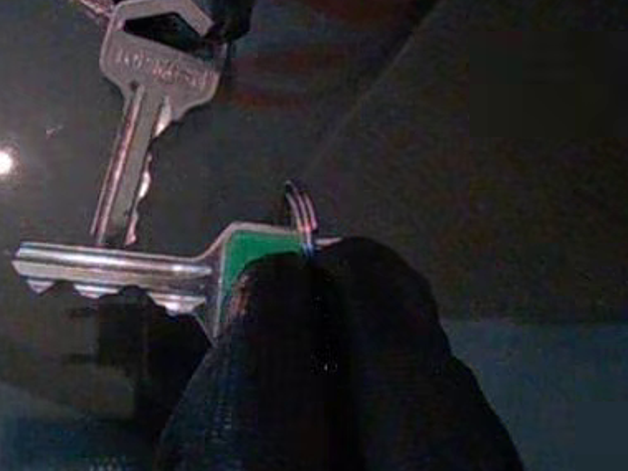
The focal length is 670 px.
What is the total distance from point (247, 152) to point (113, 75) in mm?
30

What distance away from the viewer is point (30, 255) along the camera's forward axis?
3.94 inches

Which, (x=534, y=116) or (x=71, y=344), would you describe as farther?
(x=534, y=116)

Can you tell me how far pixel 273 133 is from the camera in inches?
5.05

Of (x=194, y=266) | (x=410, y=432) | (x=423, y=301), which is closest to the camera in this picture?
(x=410, y=432)

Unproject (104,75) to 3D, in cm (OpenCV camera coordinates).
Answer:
(-3.5, -2.7, 10.8)

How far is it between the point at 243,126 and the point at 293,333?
6.4 centimetres

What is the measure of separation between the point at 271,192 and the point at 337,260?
0.038 m

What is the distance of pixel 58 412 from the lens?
106 millimetres

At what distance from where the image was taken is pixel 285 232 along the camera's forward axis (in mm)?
111

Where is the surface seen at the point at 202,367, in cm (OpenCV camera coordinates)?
(-1.2, 1.4, 7.1)

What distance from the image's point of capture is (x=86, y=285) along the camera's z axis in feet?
0.335

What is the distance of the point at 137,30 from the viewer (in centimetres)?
11.4

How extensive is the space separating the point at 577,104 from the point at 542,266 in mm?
34

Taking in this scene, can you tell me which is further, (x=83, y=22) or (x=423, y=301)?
(x=83, y=22)

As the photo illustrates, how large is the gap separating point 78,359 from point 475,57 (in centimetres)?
9.5

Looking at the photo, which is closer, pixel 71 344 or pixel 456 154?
pixel 71 344

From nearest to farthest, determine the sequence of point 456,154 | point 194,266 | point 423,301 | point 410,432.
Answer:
1. point 410,432
2. point 423,301
3. point 194,266
4. point 456,154

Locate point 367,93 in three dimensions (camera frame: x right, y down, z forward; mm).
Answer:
(10, -28, 132)

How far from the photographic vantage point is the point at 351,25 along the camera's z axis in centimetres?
13.2

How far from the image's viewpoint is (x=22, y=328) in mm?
109

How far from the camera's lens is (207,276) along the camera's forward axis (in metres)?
0.111
